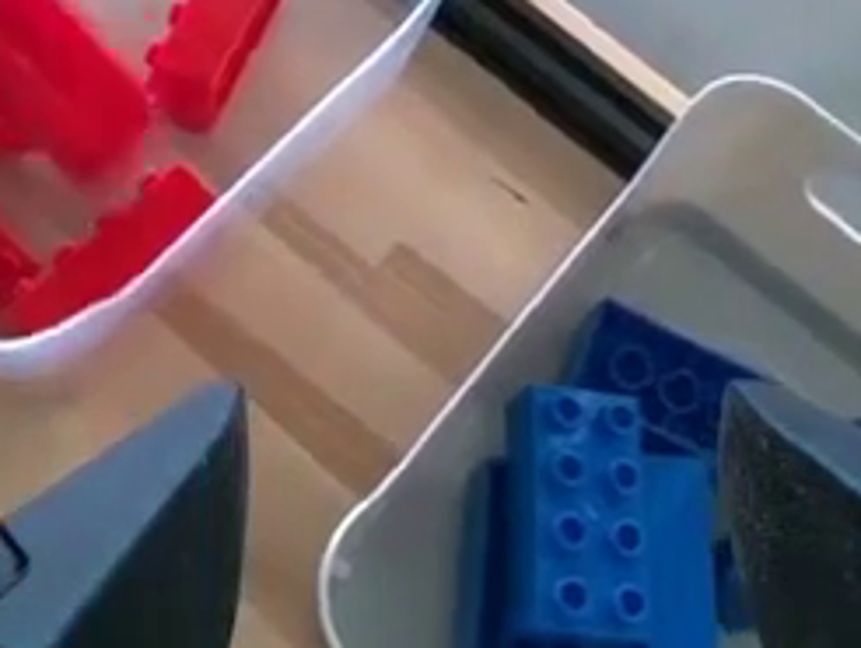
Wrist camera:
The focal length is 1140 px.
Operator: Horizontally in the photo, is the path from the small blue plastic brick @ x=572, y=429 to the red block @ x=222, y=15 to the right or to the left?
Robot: left
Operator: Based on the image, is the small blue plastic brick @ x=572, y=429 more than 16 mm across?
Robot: yes
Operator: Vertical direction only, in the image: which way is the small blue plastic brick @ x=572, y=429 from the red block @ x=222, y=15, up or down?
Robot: down
